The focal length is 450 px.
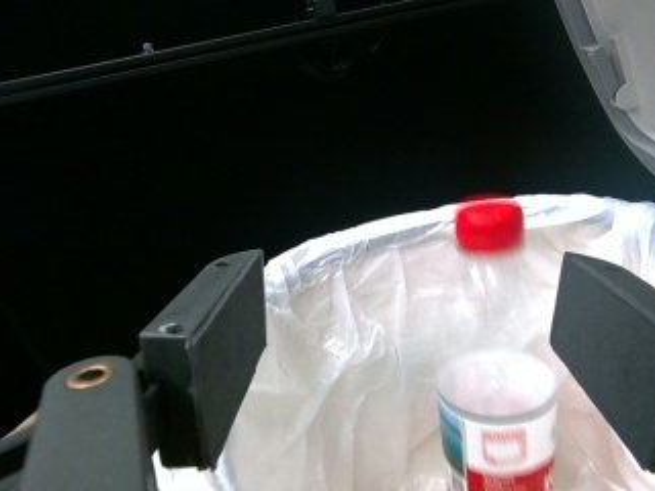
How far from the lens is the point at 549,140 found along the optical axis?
3.449 ft

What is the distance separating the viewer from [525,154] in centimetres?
106.0

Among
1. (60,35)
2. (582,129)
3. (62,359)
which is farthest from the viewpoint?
(62,359)

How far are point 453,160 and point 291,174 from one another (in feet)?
1.27

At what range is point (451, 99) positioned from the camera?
99.1 cm

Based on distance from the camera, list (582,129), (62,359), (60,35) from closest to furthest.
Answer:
(60,35)
(582,129)
(62,359)

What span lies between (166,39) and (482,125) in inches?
27.51

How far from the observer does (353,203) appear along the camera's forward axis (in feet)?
3.52

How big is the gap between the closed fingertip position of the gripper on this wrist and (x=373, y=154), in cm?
94.6

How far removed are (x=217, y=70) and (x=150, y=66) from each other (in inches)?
4.94

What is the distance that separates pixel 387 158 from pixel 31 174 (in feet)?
2.52

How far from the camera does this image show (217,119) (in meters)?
0.97

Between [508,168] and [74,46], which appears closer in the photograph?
[74,46]

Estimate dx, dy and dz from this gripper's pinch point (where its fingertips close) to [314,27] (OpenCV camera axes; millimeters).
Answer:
(-44, -441, 778)

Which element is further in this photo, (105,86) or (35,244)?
(35,244)

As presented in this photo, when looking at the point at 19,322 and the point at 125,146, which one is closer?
the point at 125,146

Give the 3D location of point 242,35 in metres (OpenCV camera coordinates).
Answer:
(-0.164, -0.408, 0.879)

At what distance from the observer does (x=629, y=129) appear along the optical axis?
203 mm

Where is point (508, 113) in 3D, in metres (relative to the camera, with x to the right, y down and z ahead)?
(0.428, -0.312, 1.015)

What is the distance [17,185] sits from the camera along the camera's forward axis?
39.48 inches

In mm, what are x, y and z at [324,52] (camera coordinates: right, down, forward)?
(-5, -403, 928)

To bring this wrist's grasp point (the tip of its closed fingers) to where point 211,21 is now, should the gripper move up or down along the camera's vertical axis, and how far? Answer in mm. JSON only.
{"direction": "up", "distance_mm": 444}

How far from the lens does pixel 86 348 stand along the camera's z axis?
123.5cm

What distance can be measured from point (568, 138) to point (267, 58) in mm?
740

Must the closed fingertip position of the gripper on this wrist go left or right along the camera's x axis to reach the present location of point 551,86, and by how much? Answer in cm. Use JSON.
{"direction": "right", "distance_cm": 50.5}

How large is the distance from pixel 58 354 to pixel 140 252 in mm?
400

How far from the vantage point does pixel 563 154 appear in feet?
3.51
